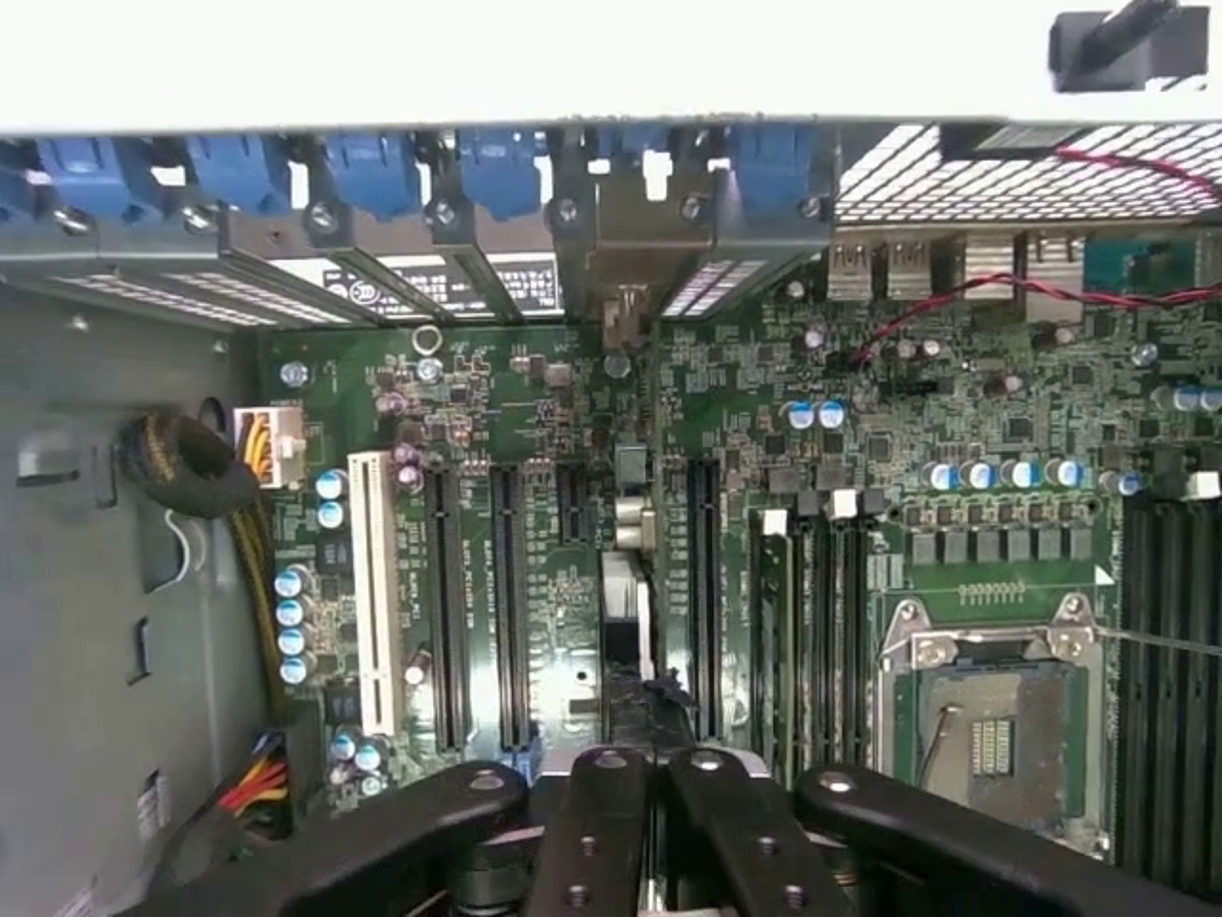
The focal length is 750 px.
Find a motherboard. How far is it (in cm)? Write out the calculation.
Position in the image: (875, 549)
Endpoints: (275, 510), (1149, 565)
Size in pixels = √((1149 − 275)² + (565 − 510)²) = 876 px
Real size ≈ 28.3 cm
Distance from the camera = focal length × real size / size in pixels = 750 × 28.3 / 876 = 24.2 cm
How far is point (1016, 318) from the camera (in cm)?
21.5
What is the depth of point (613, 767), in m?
0.106
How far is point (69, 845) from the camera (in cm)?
15.3
